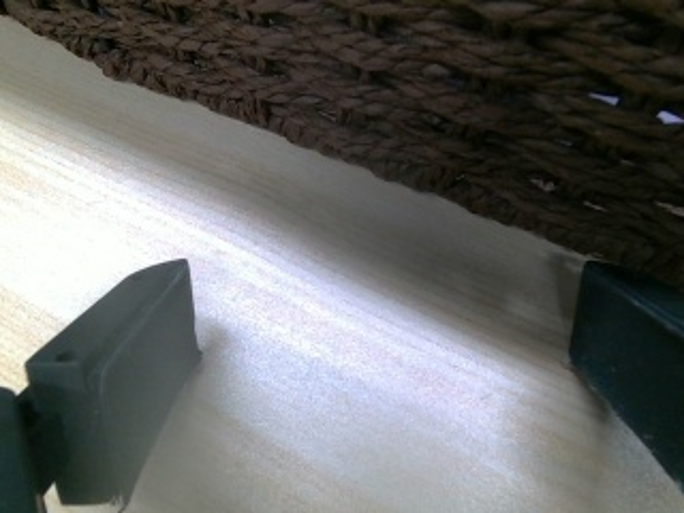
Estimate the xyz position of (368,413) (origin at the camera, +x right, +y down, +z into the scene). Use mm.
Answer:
(6, 32, 95)

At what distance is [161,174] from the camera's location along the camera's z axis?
0.124 m

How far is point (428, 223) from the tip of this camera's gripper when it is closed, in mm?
20

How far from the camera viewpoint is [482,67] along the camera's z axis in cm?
8.2

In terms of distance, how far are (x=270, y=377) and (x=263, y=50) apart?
0.072 metres

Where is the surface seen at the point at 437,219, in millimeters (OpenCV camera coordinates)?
(24, -9, 117)

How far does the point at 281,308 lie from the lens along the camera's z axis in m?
0.106

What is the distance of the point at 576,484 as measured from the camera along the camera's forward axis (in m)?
0.089

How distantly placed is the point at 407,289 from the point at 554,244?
0.039 metres

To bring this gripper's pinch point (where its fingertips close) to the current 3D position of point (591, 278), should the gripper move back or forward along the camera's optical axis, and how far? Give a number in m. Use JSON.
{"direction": "back", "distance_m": 0.031}

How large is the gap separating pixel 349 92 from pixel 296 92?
15 mm

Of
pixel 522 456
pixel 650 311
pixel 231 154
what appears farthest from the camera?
pixel 231 154

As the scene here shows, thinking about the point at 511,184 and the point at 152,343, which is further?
the point at 511,184

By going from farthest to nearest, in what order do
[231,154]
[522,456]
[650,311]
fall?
[231,154], [522,456], [650,311]

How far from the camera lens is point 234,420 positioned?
0.310ft

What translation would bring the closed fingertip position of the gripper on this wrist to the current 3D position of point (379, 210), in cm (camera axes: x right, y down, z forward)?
(0.0, -1.8, 0.6)

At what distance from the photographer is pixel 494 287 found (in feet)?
0.354

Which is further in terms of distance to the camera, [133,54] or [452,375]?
[133,54]

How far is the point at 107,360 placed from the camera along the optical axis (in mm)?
61

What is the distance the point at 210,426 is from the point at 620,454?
0.270 feet

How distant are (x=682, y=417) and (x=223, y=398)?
0.260 ft

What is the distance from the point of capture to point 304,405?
9.6 centimetres

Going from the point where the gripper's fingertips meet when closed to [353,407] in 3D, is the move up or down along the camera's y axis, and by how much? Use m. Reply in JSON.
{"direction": "down", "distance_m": 0.025}

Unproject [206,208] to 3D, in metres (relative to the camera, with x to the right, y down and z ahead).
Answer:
(-0.035, -0.012, 0.119)

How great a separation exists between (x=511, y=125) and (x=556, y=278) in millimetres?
41

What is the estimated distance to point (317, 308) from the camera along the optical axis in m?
0.106
